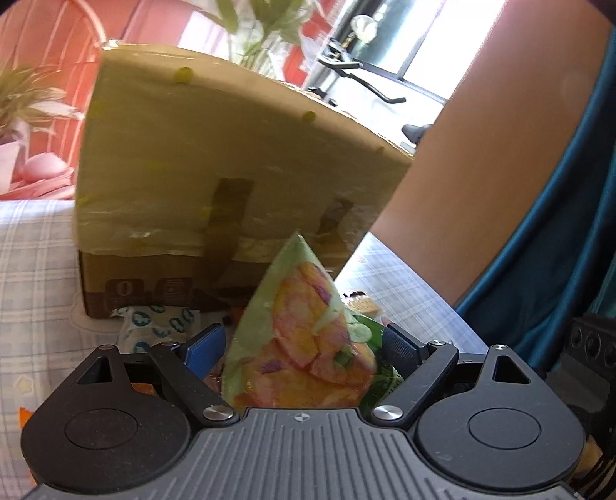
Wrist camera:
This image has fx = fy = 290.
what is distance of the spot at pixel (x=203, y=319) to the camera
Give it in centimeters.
~26.4cm
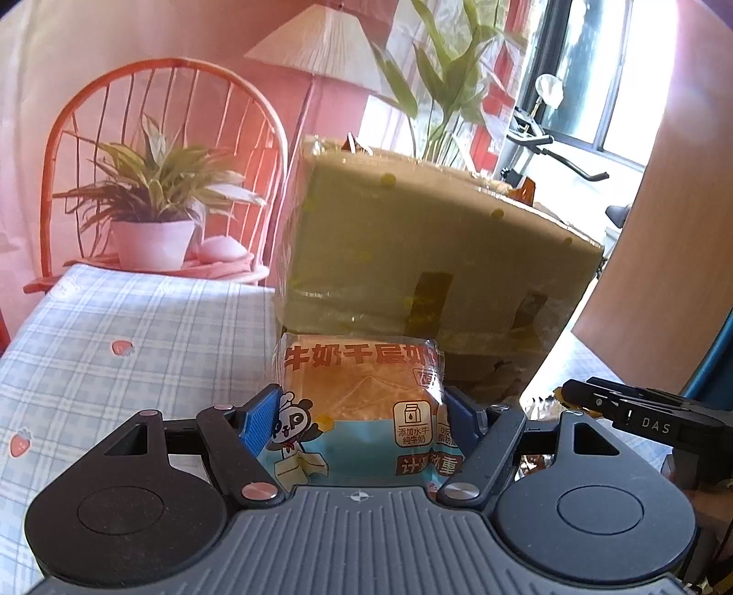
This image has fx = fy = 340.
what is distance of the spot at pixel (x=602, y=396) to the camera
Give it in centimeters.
~19.4cm
